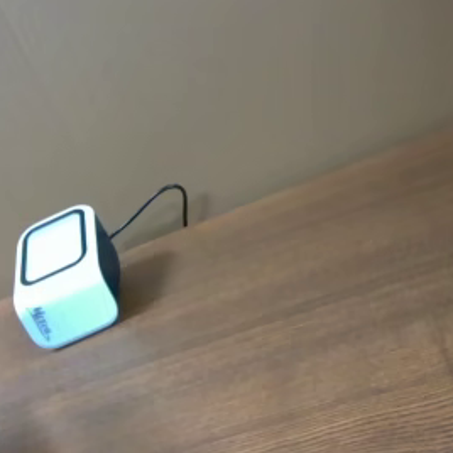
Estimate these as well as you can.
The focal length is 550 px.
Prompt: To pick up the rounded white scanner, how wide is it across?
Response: approximately 0.100 metres

